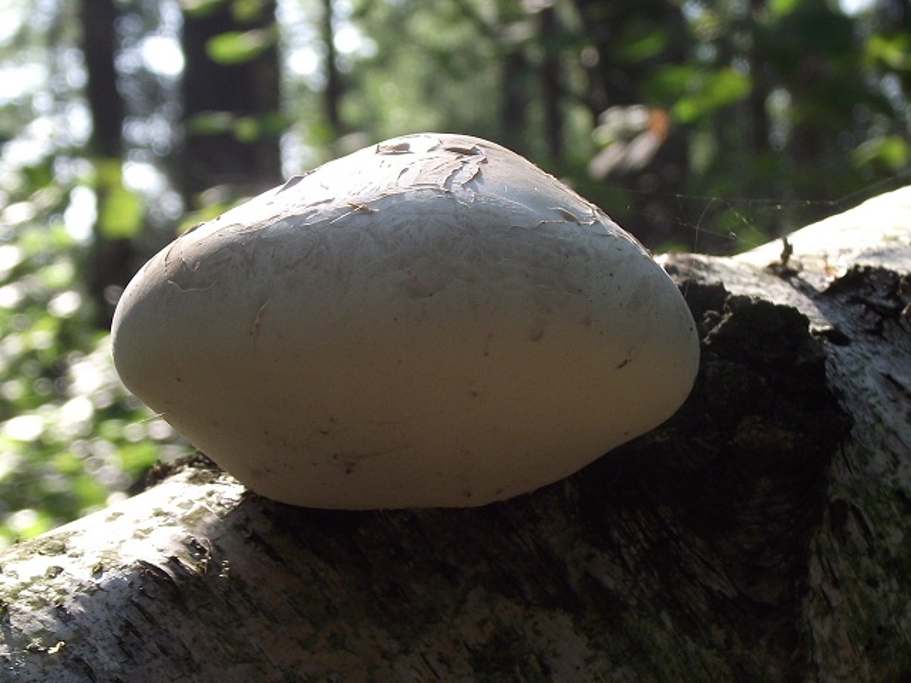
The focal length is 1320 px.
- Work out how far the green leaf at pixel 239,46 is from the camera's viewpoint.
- 109.8 cm
